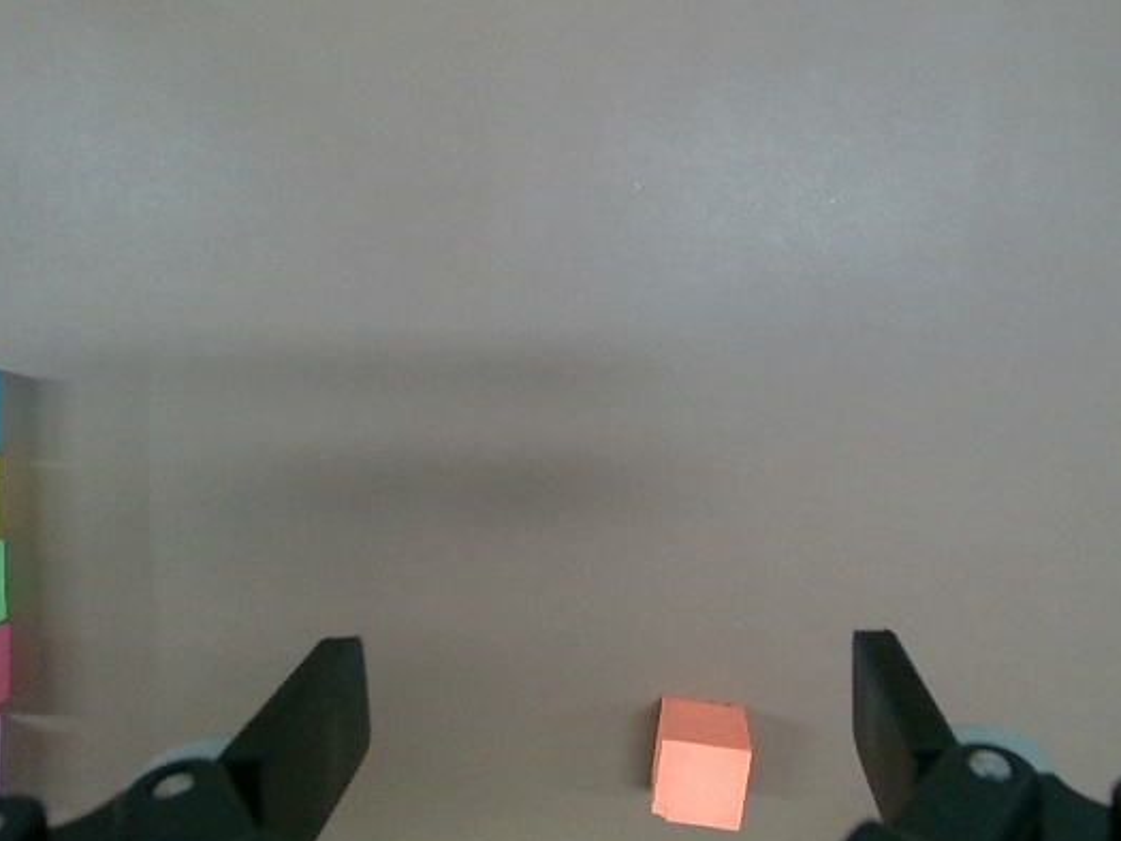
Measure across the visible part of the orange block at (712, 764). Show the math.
Actual span ≈ 6.4 cm
Opposite edges: (654, 756), (747, 770)
Apparent span = √((747 - 654)² + (770 - 756)²) = 94 px
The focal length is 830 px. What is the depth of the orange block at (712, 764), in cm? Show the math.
Distance from the camera = focal length · actual span / apparent span = 830 · 6.4 / 94 = 56.5 cm
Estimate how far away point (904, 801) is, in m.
0.117
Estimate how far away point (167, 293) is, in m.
0.576
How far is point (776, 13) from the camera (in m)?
0.562
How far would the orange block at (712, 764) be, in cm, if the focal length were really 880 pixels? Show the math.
Distance from the camera = focal length · actual span / apparent span = 880 · 6.4 / 94 = 59.9 cm
